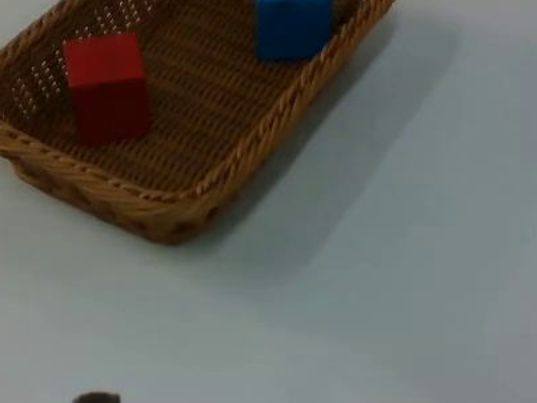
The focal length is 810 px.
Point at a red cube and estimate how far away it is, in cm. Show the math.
Pixel: (105, 66)
Endpoints: (100, 37), (116, 141)
Size in the image = √((116 − 100)² + (141 − 37)²) = 105 px
True size ≈ 6.9 cm
Depth = focal length × true size ÷ size in the image = 810 × 6.9 ÷ 105 = 53.2 cm
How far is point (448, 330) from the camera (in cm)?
45.0
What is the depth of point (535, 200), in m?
0.507
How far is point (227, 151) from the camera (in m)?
0.539
